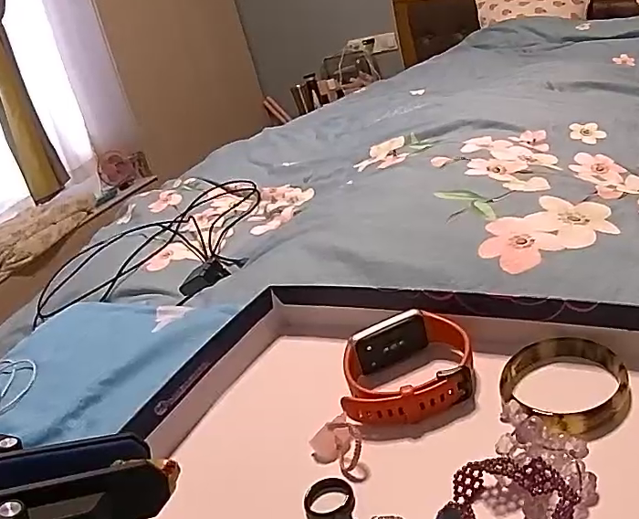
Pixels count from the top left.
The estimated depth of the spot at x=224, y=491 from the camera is 25.2 centimetres.
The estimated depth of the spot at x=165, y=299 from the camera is 77.1 centimetres.
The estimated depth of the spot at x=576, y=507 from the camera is 17.3 centimetres.
